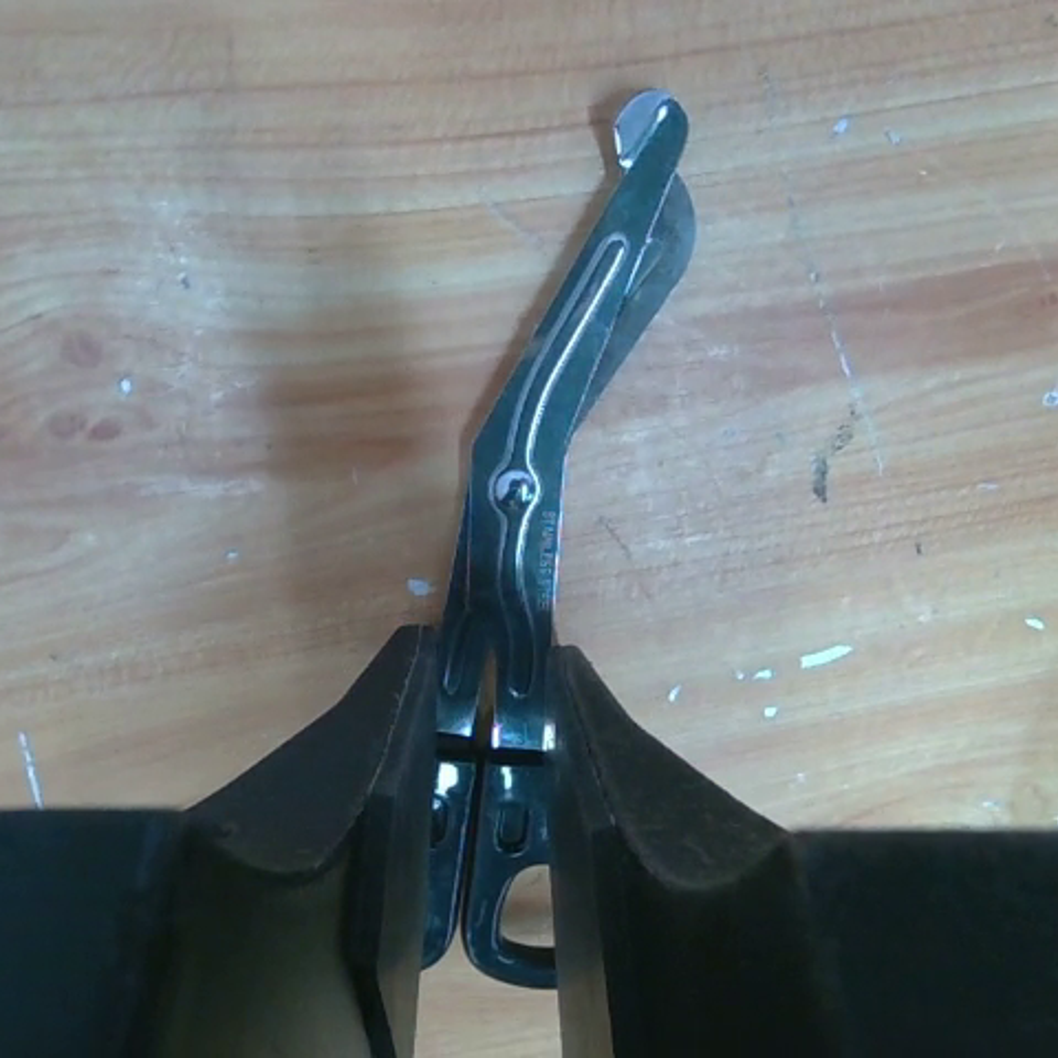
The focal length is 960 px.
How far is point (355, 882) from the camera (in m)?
0.05
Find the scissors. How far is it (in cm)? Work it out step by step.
Location: (492, 792)
Edges: (468, 955), (628, 101)
Size in pixels = sqrt((628 - 468)**2 + (955 - 101)**2) = 869 px
True size ~ 13.6 cm
Depth = focal length * true size / size in pixels = 960 * 13.6 / 869 = 15.0 cm
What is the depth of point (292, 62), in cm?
11.9
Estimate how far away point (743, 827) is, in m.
0.08
